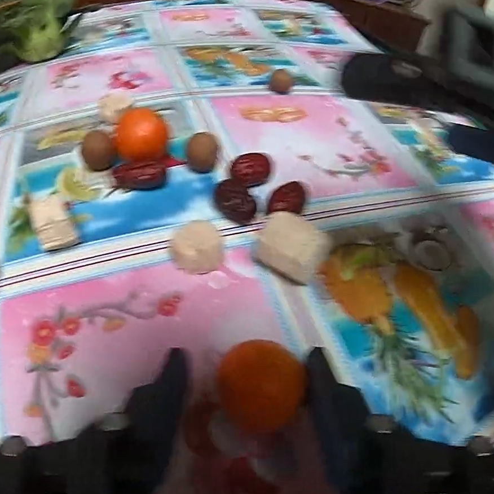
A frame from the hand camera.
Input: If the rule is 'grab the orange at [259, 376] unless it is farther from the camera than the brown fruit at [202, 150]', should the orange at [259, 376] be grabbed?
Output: yes
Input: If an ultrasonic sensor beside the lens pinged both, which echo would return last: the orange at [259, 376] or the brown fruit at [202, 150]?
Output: the brown fruit
